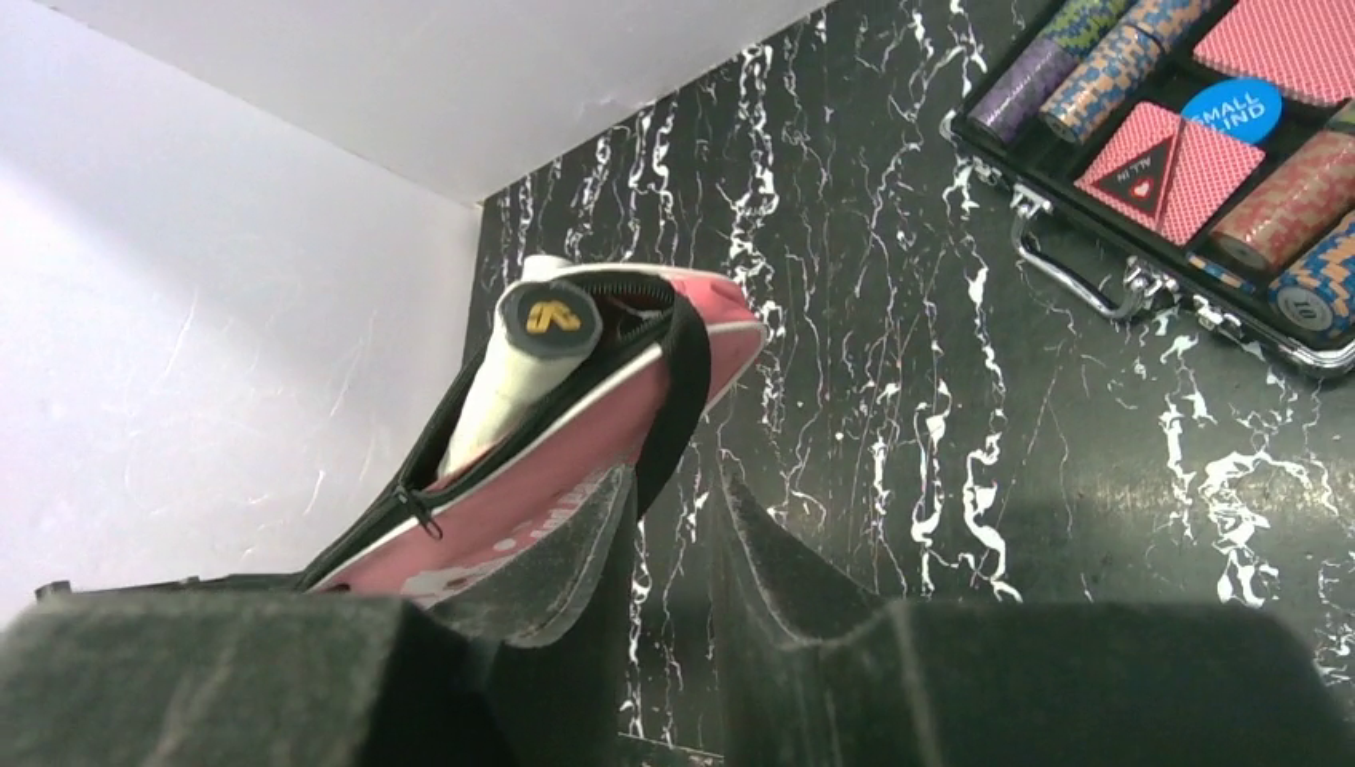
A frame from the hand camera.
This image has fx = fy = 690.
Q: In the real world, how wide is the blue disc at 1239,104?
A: Approximately 4.4 cm
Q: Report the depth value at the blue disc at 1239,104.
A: Approximately 40.8 cm
